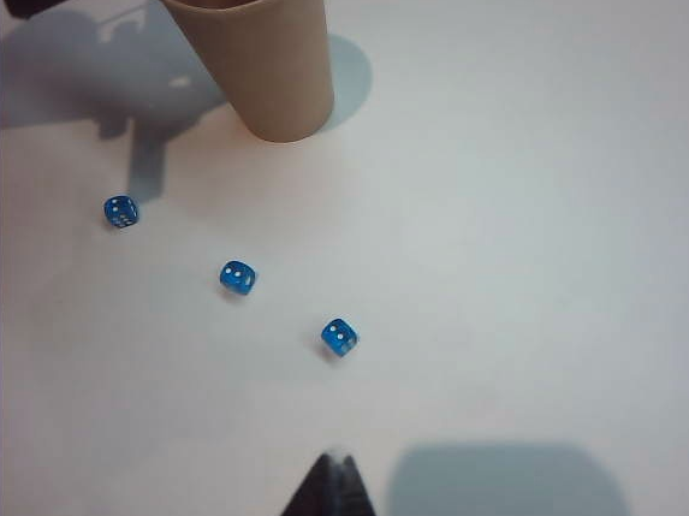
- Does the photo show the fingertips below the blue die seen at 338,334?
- Yes.
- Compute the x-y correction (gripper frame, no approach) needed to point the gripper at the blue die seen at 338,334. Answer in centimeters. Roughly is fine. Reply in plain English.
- In the gripper's frame, pointing the fingers straight at the blue die seen at 338,334 calls for a shift of 1 cm to the left and 7 cm down.
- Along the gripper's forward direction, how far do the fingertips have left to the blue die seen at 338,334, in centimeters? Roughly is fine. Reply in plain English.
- Measured along the approach axis, the fingertips are short of the blue die seen at 338,334 by 12 cm.
